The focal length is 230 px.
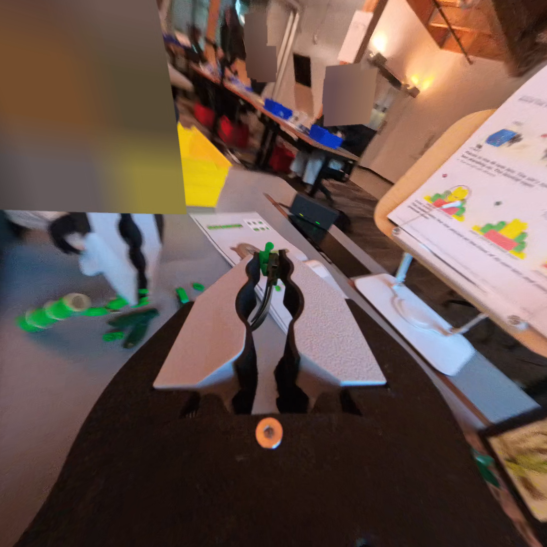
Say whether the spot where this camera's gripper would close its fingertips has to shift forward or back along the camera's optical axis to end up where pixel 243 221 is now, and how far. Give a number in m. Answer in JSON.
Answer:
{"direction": "forward", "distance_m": 0.362}

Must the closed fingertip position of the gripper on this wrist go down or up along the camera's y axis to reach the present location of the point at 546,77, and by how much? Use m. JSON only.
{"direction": "up", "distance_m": 0.263}

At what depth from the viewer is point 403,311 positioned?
18.03 inches

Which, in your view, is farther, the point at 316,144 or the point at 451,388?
the point at 316,144

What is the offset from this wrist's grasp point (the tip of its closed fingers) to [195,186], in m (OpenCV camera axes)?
(-0.153, -0.160, 0.303)

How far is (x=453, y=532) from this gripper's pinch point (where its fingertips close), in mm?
132

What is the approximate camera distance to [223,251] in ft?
1.340

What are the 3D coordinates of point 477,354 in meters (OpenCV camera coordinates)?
(0.401, 0.160, 0.453)

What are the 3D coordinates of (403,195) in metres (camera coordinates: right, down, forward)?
(0.234, -0.140, 0.414)

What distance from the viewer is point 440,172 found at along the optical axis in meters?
0.381

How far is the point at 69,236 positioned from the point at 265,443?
0.233 meters

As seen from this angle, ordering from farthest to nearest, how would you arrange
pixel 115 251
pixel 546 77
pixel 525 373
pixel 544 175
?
pixel 525 373 → pixel 546 77 → pixel 544 175 → pixel 115 251

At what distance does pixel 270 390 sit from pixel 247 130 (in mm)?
4154

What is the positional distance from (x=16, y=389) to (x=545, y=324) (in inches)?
21.30

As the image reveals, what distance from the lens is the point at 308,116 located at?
2.297 meters

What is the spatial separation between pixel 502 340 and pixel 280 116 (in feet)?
10.207

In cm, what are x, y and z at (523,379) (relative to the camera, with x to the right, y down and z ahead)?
(185.6, 78.3, 170.2)

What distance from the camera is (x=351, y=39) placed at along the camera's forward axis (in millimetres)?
2746

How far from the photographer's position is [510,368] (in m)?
1.752

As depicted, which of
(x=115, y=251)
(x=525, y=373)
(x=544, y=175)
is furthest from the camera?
(x=525, y=373)

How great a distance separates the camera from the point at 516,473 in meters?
0.237

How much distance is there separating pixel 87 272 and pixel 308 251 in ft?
1.328

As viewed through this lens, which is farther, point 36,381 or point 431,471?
point 36,381

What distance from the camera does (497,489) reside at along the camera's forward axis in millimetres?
246

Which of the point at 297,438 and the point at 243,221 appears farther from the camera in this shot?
the point at 243,221

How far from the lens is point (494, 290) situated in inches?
12.17
